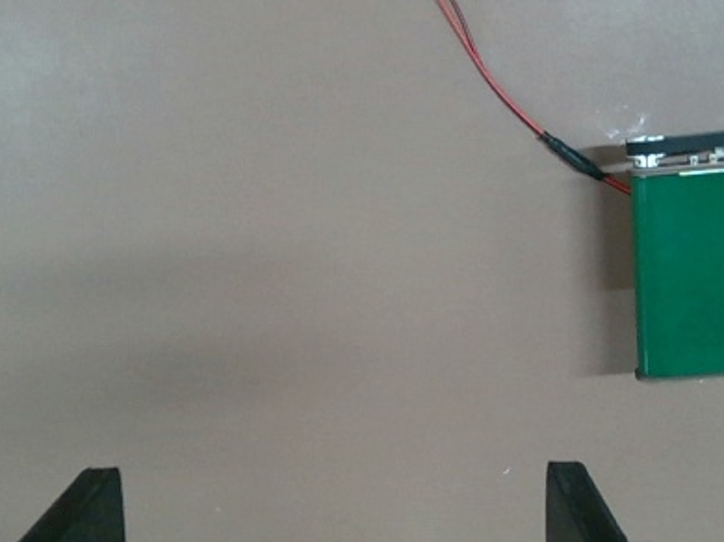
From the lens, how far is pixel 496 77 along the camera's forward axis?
0.549 meters

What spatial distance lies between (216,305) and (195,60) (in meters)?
0.199

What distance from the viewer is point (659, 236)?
0.503 meters

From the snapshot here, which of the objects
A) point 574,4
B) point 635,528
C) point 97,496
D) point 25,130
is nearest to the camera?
point 97,496

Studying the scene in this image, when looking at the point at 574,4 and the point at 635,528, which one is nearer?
the point at 574,4

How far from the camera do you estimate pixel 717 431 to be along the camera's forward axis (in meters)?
0.606

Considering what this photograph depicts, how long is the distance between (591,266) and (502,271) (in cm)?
7.2

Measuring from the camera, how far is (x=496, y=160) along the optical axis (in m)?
0.563

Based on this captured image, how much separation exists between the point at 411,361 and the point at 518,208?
15.4 cm

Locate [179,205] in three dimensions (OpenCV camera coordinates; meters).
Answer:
(-0.148, -0.054, 0.585)

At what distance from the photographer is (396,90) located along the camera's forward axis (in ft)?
1.820

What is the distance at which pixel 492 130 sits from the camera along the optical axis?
1.832ft

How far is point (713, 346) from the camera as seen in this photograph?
51.6cm

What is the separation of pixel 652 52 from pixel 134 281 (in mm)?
453

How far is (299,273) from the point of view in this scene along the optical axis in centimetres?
59.3

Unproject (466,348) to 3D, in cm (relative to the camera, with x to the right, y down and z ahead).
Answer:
(8.7, 6.3, 60.0)

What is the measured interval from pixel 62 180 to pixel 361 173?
0.243 meters

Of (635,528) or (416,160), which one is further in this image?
(635,528)

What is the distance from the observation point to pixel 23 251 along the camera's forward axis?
60.0 cm

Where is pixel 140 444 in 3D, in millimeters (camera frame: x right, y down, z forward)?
(-189, 147, 634)

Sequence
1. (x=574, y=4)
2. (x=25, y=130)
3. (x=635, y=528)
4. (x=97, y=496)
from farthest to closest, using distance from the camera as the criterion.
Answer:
1. (x=635, y=528)
2. (x=25, y=130)
3. (x=574, y=4)
4. (x=97, y=496)

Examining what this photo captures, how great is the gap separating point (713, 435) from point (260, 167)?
1.438 feet

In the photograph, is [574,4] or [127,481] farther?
[127,481]
